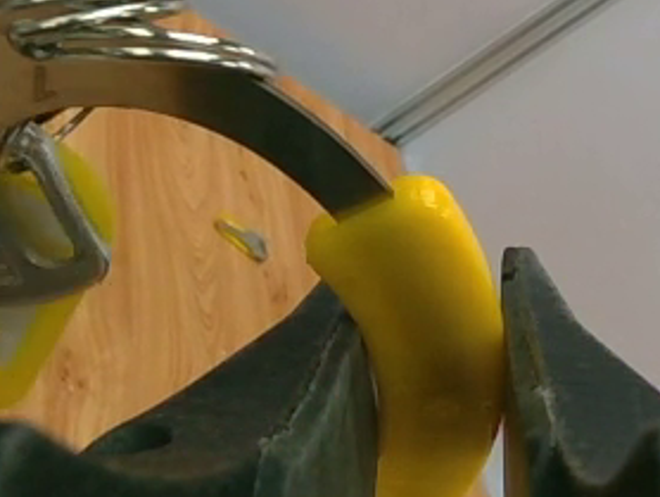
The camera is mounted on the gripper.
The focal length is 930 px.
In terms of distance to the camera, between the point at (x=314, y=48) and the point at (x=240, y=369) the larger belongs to the point at (x=314, y=48).
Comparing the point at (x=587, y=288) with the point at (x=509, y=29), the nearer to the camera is the point at (x=587, y=288).
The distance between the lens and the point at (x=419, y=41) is 103 cm.
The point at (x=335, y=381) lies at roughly 9 cm from the camera.
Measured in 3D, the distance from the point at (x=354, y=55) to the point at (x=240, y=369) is 96 cm.
